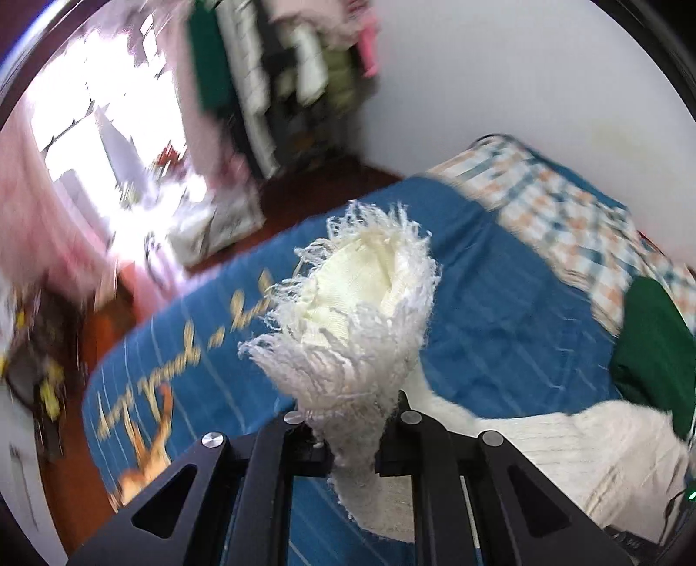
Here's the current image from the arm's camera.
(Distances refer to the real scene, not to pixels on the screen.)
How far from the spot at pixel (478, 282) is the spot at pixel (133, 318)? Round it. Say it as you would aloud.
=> one hundred thirty centimetres
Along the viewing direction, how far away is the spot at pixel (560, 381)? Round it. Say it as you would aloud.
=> twenty-six centimetres
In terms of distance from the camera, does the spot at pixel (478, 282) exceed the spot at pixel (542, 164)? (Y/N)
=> N
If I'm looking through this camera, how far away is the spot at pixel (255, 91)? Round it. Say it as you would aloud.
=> seventy-six centimetres
